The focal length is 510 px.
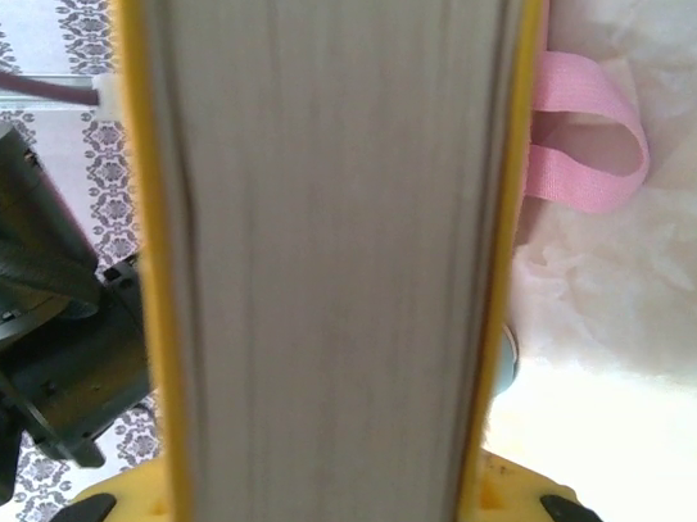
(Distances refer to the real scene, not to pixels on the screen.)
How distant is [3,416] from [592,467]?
25.5cm

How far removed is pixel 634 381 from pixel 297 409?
0.691 feet

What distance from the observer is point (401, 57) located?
4.6 cm

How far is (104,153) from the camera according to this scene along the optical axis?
76.2 cm

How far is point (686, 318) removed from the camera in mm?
194

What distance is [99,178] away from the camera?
757mm

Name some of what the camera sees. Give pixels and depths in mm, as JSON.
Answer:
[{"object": "pink strap", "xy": [584, 148], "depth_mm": 224}]

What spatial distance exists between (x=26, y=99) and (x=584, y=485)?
83.7cm

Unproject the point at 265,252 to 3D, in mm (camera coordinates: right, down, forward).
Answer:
(-8, -1, 47)

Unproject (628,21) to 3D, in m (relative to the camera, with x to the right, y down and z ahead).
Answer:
(0.109, -0.094, 0.198)

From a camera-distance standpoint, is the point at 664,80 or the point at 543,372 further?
the point at 543,372

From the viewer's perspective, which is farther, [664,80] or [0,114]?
[0,114]

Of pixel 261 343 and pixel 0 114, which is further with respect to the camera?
pixel 0 114

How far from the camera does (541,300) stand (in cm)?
26.0

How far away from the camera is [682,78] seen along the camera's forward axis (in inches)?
7.20

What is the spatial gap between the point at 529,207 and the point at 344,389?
0.23 metres

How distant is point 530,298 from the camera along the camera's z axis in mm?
266

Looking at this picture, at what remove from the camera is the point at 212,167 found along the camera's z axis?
0.147 ft
